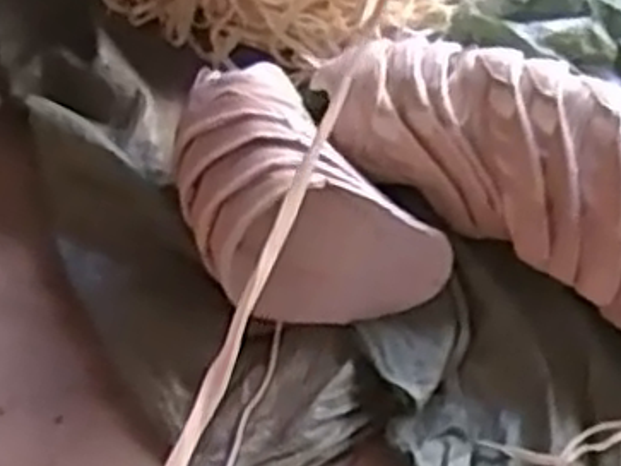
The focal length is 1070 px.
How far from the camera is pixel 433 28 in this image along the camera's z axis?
1.168 metres

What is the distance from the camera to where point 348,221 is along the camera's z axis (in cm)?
96.4

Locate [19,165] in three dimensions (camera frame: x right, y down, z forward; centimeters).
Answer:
(-28.8, -6.7, 107.9)

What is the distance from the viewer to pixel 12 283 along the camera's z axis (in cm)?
101.2

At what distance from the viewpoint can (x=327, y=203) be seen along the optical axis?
0.957 m

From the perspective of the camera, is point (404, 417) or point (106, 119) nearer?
point (404, 417)

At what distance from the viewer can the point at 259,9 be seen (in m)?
1.122

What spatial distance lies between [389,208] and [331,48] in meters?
0.244

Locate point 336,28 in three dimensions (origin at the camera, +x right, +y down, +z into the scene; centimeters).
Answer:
(2.7, -21.5, 113.6)

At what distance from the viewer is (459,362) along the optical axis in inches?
39.10

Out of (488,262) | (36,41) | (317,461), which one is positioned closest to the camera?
(317,461)

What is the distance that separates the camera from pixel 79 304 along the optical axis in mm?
996

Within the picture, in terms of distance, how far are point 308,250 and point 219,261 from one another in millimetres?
82

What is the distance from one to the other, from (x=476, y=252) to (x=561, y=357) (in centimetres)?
12.9

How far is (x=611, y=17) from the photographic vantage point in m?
1.112

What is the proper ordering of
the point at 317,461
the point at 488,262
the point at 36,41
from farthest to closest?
the point at 36,41 > the point at 488,262 > the point at 317,461

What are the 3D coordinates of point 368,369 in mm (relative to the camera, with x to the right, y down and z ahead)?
(53, 124, 972)

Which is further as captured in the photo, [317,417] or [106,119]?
[106,119]

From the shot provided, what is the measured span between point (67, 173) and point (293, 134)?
0.795 feet

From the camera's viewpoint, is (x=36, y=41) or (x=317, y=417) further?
(x=36, y=41)

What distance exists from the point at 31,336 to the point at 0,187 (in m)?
0.169

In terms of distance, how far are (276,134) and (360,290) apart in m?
0.163

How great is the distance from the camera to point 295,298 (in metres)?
0.986
